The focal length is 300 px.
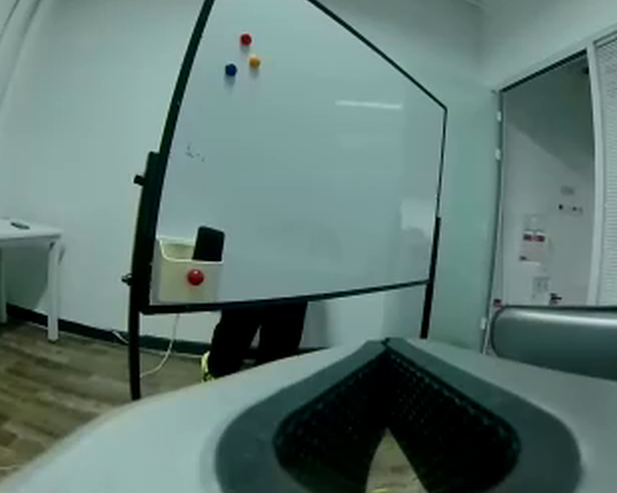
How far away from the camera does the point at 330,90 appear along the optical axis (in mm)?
832

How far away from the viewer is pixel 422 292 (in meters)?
2.17

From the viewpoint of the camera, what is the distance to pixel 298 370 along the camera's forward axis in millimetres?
97

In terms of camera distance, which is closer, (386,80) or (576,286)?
(386,80)

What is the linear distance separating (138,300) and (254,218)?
318 mm

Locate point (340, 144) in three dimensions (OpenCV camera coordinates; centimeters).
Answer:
(9.3, -31.4, 89.1)

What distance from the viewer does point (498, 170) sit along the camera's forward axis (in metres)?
2.06

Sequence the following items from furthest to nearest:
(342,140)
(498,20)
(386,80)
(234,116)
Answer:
(498,20), (386,80), (342,140), (234,116)

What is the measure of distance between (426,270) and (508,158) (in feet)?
5.17

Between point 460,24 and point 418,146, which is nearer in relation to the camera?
point 418,146

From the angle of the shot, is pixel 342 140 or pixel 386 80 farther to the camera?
pixel 386 80

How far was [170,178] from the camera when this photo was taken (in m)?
0.62

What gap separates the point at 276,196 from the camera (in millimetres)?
786

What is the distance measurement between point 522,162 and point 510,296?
1.21 meters

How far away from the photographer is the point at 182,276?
56.9 centimetres

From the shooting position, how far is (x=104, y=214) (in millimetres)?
1950

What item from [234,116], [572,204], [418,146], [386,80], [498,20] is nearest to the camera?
[234,116]

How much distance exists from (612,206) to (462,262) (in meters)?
1.15

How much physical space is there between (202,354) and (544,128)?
135.42 inches

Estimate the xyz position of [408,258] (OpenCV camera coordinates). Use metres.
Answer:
(0.415, 0.058, 1.225)

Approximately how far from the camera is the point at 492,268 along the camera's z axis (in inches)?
84.67

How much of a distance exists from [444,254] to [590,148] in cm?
217.9

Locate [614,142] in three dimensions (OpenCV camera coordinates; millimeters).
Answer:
(1637, -514, 1046)
